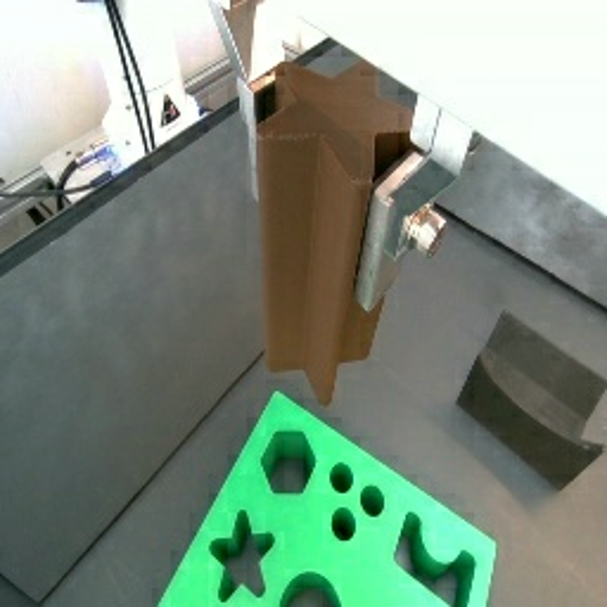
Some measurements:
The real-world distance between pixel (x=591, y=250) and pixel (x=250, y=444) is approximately 0.49 m.
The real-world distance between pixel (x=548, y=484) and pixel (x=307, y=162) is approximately 0.42 m.
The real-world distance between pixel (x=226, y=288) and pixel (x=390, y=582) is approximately 0.29 m.
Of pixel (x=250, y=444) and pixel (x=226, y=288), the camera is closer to pixel (x=250, y=444).
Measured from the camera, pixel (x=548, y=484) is 0.39 m away.
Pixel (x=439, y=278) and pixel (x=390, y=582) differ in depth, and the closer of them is pixel (x=390, y=582).
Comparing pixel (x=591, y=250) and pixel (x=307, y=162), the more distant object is pixel (x=591, y=250).
